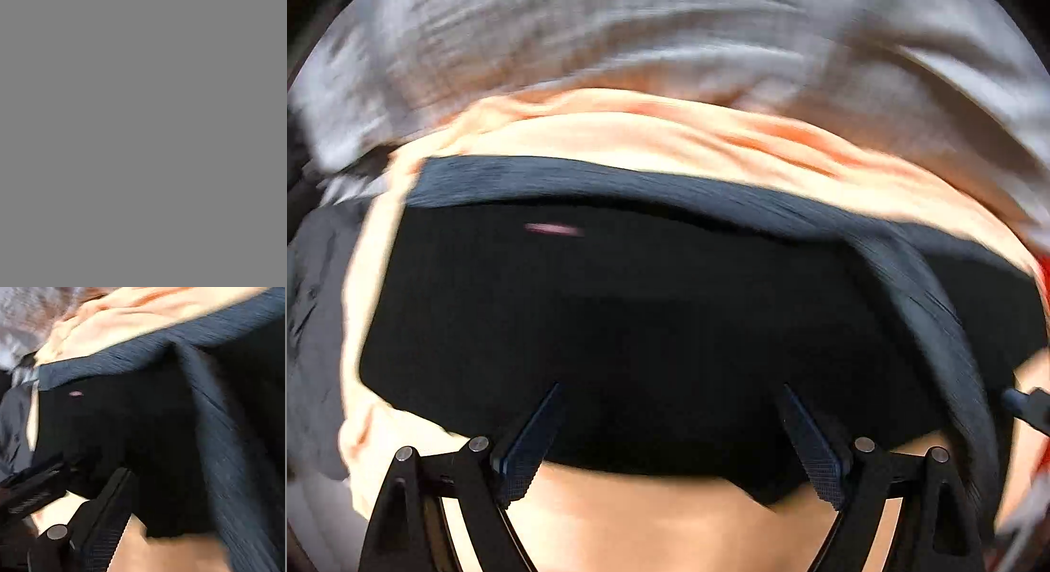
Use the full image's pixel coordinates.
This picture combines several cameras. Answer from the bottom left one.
The estimated depth of the point at (228, 361) from the camera is 207 millimeters.
The point at (32, 378) sits deeper in the scene than the point at (164, 463), by 392 millimeters.
Of the point at (102, 368) and the point at (88, 542), the one with the larger depth is the point at (102, 368).
The z-distance from the camera to the point at (111, 401) is 308 millimeters.
The direct distance between the point at (111, 401) and the point at (102, 368) works out to 54 millimeters.
The depth of the point at (184, 333) is 236 millimeters.
The Euclidean distance from the point at (228, 361) to the point at (32, 378) measures 538 millimeters.
